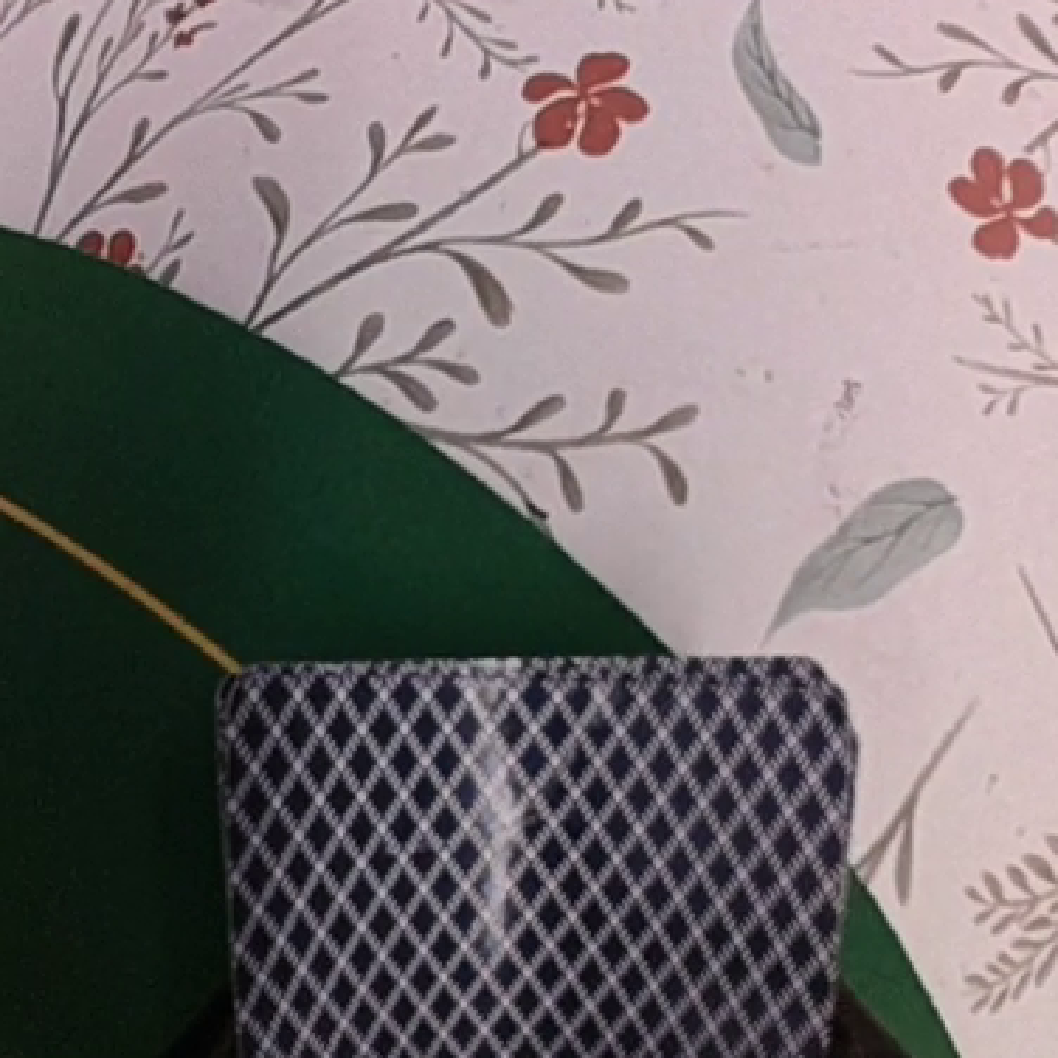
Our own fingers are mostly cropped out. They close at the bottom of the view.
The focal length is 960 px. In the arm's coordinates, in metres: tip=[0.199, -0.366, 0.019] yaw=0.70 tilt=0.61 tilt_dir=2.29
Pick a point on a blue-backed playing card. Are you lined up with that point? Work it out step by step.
Blue-backed playing card: at (536, 958)
Spot straight below the gripper: (537, 1021)
Gap right in the picture: about 0.000 m
Gap up in the picture: about 0.013 m
Picture right, in the arm's axes = (cos(yaw), sin(yaw)) = (cos(0.70), sin(0.70)) = (0.765, 0.644)
Picture up, in the arm's axes = (-sin(yaw), cos(yaw)) = (-0.644, 0.765)
Move = gap right * picture right + gap up * picture up = 0.000 * (0.765, 0.644) + 0.013 * (-0.644, 0.765) = (-0.008, 0.010) m
Goal = tip + move = (0.199, -0.366) + (-0.008, 0.010) = (0.191, -0.356) m
Length of the move = sqrt((-0.008)^2 + 0.010^2) = 0.013 m
Lined up (within 0.02 m)? 0.013 < 0.02, so yes
